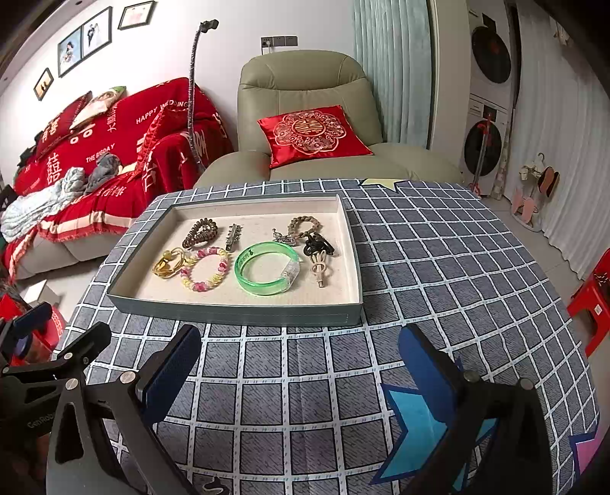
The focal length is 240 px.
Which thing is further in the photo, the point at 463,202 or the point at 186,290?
the point at 463,202

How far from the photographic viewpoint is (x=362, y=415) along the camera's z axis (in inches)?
5.92

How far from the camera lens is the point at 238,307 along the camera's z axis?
0.198m

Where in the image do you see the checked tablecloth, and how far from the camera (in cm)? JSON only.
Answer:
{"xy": [439, 267], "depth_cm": 26.4}

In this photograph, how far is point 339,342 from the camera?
0.666 feet

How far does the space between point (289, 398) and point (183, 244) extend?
0.248 meters

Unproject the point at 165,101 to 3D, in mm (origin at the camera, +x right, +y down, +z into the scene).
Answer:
(-851, -1011, 1060)

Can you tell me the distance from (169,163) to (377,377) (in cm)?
94.6

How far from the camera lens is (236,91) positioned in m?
1.268

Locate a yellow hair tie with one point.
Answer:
(170, 263)

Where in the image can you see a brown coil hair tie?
[200,232]

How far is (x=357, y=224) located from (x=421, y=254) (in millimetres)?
106

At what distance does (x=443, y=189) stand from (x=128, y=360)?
630 millimetres

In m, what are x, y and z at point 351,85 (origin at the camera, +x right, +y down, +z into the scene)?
(0.295, -0.976, 1.016)

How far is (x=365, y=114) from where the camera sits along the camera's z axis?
105.9 centimetres

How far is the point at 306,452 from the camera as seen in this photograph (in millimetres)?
130

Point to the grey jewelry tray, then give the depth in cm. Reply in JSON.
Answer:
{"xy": [236, 314], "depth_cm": 20.8}

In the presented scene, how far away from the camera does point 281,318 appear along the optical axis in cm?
20.8

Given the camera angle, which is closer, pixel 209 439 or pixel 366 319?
pixel 209 439

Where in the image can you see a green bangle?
(267, 269)

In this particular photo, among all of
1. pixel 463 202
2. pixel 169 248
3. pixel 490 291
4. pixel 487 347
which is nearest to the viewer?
pixel 487 347

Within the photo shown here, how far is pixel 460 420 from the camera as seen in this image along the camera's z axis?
0.041 meters

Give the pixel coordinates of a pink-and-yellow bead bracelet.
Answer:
(206, 269)
